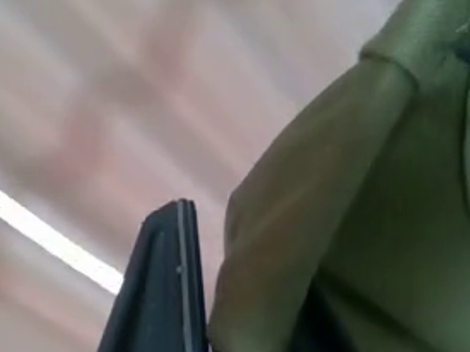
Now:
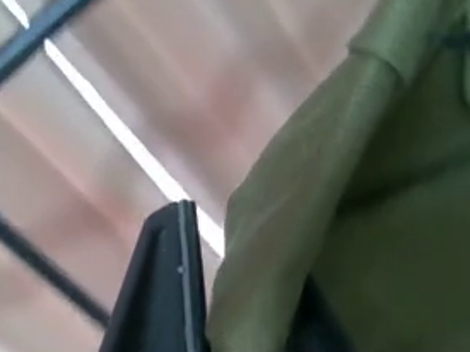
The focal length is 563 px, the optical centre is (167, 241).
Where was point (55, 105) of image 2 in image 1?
out of view
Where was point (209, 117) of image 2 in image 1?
[67, 158]
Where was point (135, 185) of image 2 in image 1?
[11, 243]
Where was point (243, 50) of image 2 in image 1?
[87, 87]
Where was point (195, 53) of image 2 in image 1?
[39, 98]
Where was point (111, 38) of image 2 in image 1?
out of view
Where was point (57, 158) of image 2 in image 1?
out of view
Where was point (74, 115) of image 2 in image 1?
out of view
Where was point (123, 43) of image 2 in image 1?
out of view
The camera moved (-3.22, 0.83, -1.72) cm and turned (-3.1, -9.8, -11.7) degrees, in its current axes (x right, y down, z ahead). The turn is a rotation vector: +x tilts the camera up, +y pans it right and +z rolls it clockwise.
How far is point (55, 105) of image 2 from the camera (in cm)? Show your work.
In image 1: out of view, so can't triangulate
Estimated depth ≈ 70.4 cm
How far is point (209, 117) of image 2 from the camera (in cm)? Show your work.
In image 1: (67, 158)
Lens distortion: small
Without the rotation = (67, 158) rotated by (3.1, 9.8, 11.7) degrees = (185, 119)
Shift in x = 185 - 209 = -24 px
Pixels from centre = 185 - 167 = 18 px
Depth = (focal length · move right - pixels from centre · move ahead) / shift = (563 · (-3.22) - 18 · (-1.72)) / (-24) = (-1812.86 - (-30.96)) / (-24) = -1781.9 / (-24) = 74.2 cm
